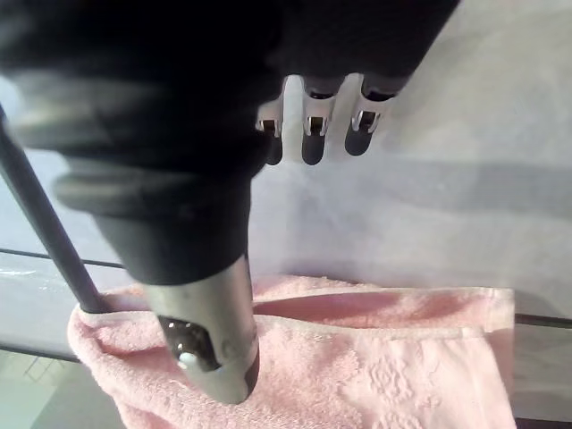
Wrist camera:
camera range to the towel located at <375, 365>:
23 cm
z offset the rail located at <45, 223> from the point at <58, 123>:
12 cm
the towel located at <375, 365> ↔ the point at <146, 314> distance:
19 cm
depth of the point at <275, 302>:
22 cm
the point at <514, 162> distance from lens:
17 cm
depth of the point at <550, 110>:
15 cm
